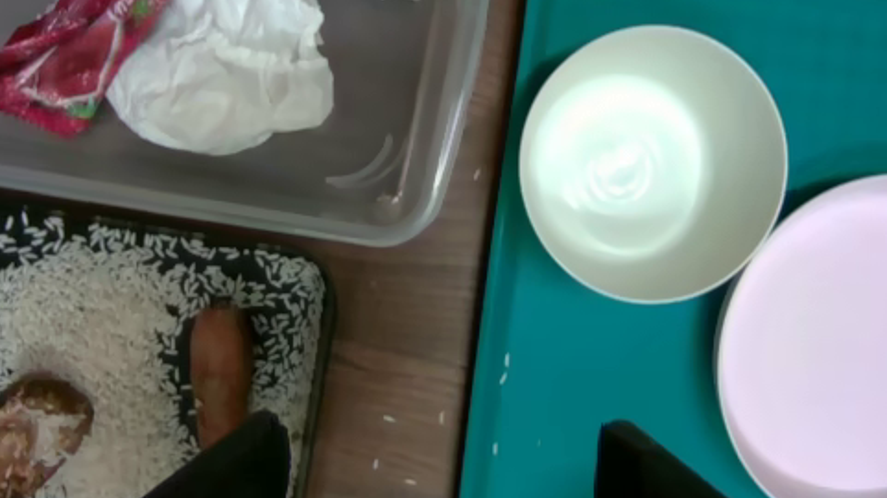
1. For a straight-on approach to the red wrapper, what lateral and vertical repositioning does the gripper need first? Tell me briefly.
Correction is 0.171 m left and 0.019 m up.
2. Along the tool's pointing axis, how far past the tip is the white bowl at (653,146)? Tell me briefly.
Close to 0.220 m.
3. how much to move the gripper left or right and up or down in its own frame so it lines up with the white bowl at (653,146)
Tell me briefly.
Move the gripper 0.105 m right and 0.022 m down.
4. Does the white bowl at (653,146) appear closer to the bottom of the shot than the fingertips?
No.
